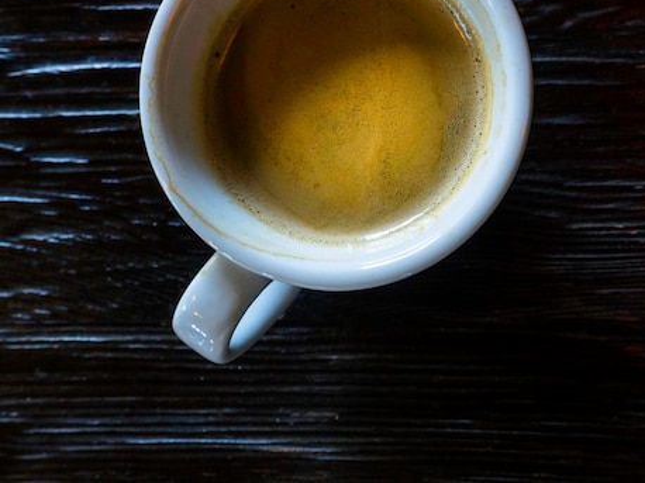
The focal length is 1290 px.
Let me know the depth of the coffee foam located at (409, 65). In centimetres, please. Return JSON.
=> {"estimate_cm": 24.5}
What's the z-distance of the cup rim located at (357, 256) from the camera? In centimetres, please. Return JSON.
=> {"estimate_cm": 22.5}
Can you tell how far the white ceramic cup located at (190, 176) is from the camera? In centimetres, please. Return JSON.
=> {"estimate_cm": 22.8}
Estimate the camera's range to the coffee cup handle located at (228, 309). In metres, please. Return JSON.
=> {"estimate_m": 0.224}
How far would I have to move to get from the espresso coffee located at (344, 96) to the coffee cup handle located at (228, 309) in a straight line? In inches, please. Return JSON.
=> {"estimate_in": 1.8}
